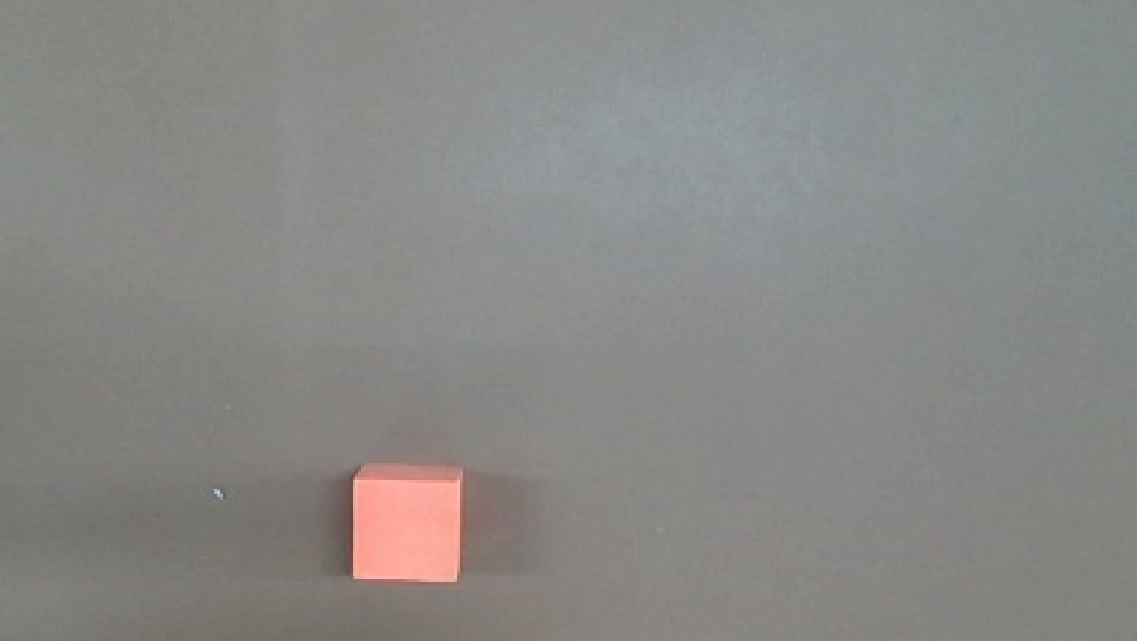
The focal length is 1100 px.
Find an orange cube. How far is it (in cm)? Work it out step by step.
Position in the image: (407, 506)
Edges: (407, 467), (407, 580)
Apparent size = 580 - 467 = 113 px
True size: about 6.6 cm
Depth = focal length * true size / apparent size = 1100 * 6.6 / 113 = 64.2 cm
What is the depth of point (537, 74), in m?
0.657
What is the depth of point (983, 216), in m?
0.668
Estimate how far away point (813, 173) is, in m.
0.665
